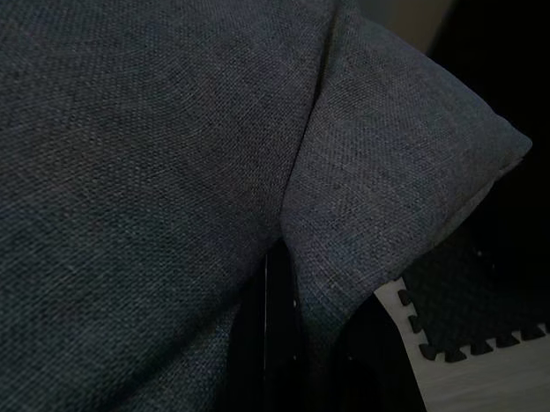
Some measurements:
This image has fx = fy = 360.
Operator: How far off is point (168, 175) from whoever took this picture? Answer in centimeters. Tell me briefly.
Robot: Measured from the camera, point (168, 175) is 7.4 cm away.
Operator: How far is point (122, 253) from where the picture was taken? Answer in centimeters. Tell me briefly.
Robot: The scene depth at point (122, 253) is 6.5 cm.
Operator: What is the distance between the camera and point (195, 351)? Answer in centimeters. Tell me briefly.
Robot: The scene depth at point (195, 351) is 7.4 cm.
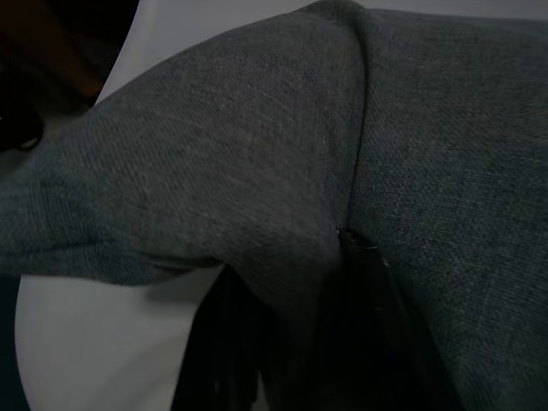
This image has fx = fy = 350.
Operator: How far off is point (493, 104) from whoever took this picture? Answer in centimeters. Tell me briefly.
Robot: Measured from the camera, point (493, 104) is 9.8 cm away.
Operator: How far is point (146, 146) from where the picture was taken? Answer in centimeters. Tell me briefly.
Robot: The scene depth at point (146, 146) is 6.9 cm.
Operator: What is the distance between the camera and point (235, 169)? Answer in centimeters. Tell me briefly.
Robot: The scene depth at point (235, 169) is 6.8 cm.
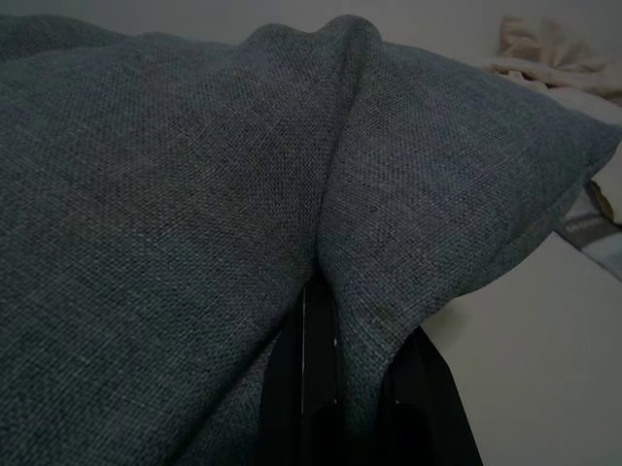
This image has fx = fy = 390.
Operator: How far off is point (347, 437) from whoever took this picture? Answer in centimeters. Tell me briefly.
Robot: Measured from the camera, point (347, 437) is 6.7 cm away.
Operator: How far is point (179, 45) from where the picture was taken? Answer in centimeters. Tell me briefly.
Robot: The scene depth at point (179, 45) is 12.0 cm.
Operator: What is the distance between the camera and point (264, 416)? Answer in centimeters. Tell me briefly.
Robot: The scene depth at point (264, 416) is 6.3 cm.
